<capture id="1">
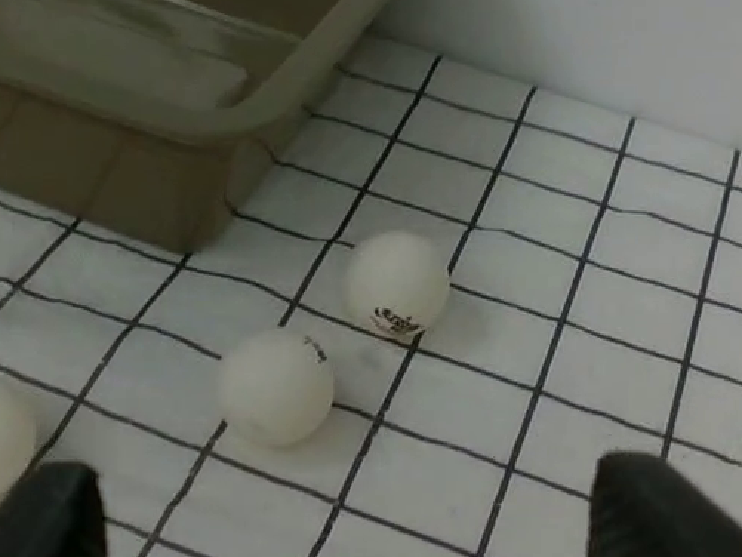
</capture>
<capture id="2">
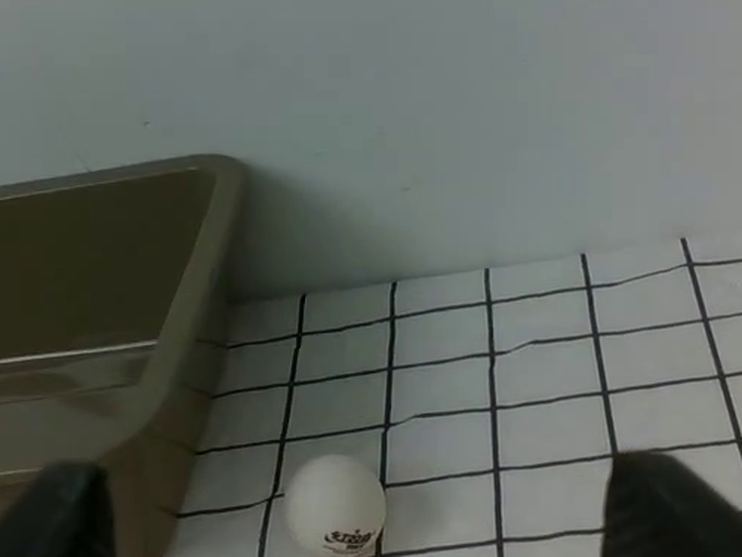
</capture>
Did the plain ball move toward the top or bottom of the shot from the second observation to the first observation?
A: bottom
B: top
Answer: B
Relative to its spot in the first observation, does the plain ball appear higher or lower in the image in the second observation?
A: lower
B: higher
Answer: A
